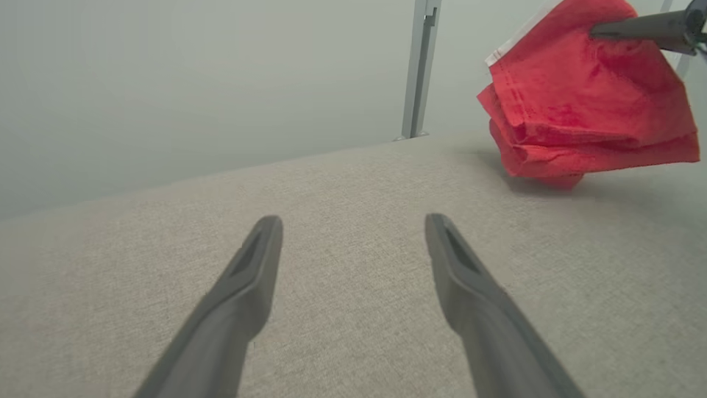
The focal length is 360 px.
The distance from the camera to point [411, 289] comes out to 0.205 m.
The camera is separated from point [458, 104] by 0.875 m.
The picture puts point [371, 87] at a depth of 0.732 m.
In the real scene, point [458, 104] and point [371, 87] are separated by 0.262 m, point to point.
